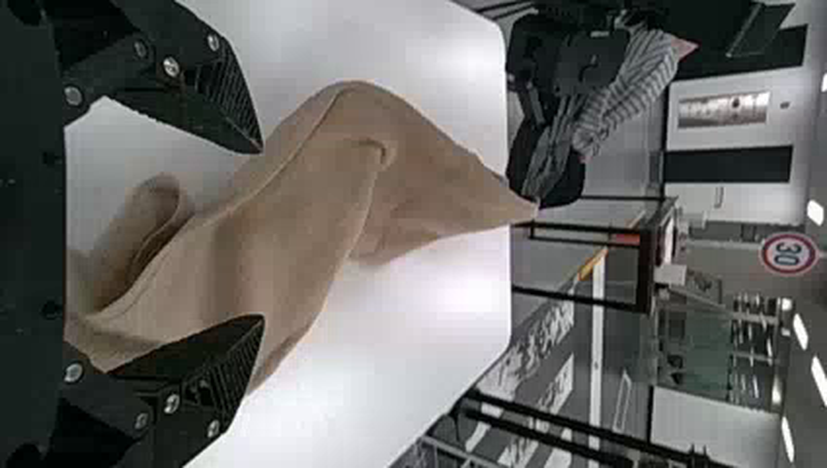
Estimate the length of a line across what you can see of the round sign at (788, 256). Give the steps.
True span ≈ 43.4 cm
Edges: (788, 233), (788, 273)
Span in the image = 273 - 233 = 40 px
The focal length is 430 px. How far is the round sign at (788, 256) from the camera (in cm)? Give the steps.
Depth = focal length × true span / span in the image = 430 × 43.4 / 40 = 466.6 cm
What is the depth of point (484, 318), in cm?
74.1
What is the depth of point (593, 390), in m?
5.385
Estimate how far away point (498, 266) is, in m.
0.783
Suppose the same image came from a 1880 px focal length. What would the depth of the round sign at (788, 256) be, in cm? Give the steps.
Depth = focal length × true span / span in the image = 1880 × 43.4 / 40 = 2039.8 cm
